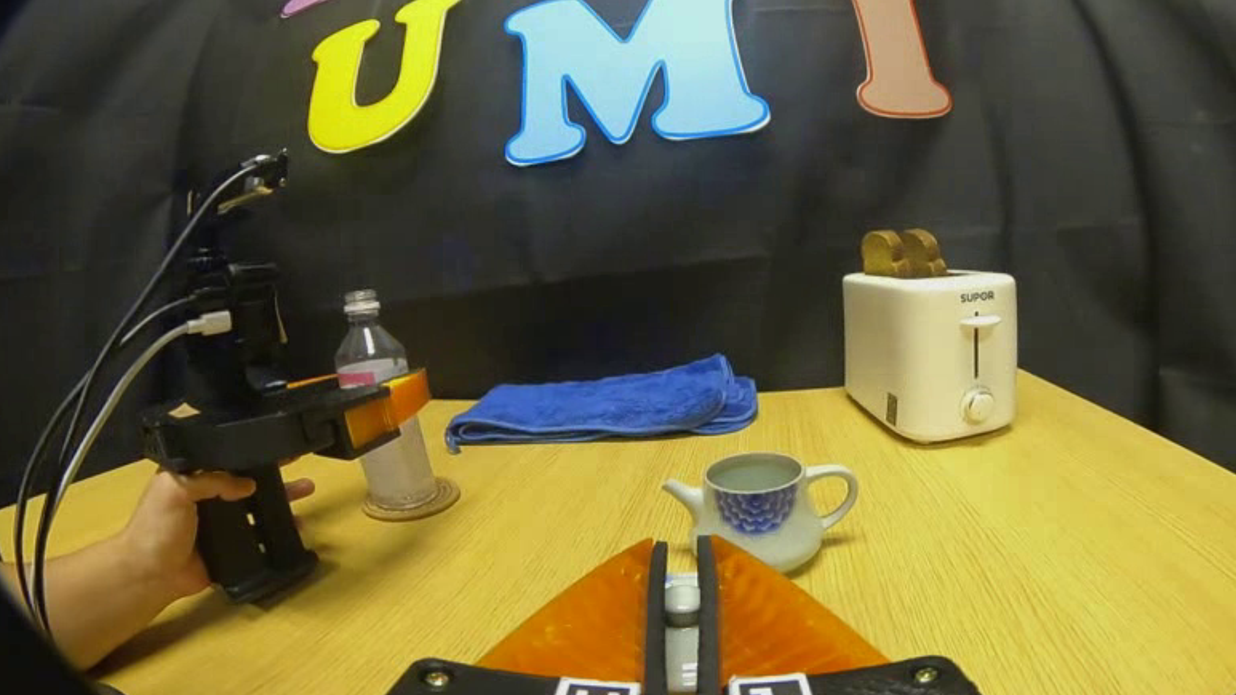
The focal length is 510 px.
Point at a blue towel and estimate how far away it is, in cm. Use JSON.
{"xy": [606, 405], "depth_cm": 56.9}
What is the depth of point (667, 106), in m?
0.613
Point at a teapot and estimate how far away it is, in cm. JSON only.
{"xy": [766, 507], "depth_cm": 26.4}
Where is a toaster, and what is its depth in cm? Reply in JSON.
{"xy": [929, 352], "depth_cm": 40.5}
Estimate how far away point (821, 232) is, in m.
0.632
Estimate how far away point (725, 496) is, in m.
0.269
